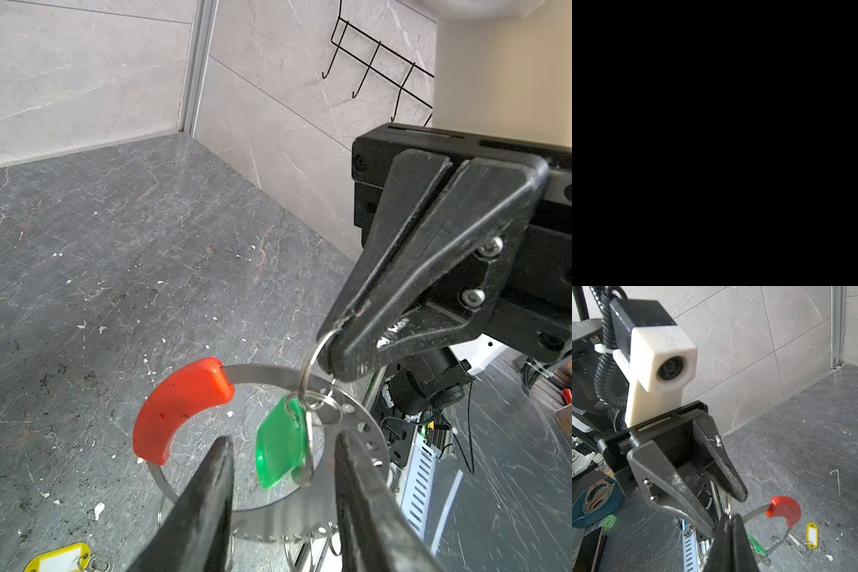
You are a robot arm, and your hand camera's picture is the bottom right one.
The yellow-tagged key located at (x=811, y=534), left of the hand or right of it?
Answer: right
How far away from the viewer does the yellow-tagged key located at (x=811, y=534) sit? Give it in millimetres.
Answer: 356 mm
